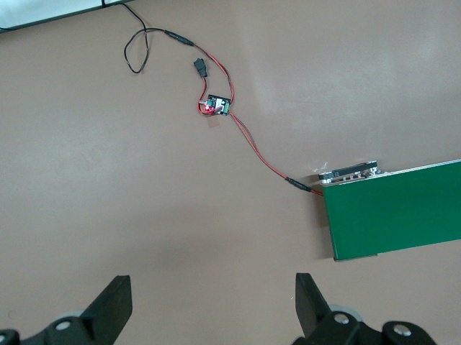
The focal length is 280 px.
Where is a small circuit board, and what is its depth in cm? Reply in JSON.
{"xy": [218, 103], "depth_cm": 59.0}
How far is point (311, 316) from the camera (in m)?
0.119
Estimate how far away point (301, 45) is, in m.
0.577
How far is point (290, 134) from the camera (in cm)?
59.7
